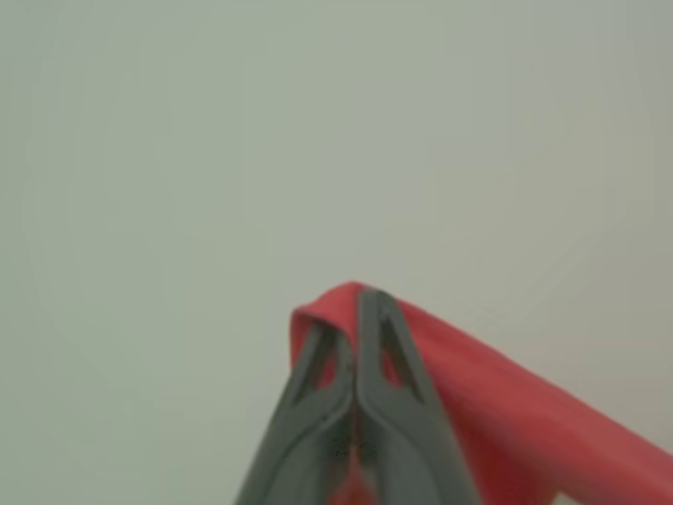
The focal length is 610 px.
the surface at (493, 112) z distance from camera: 0.360 meters
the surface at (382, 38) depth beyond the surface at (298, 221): 0.048 meters
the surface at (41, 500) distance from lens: 0.236 meters
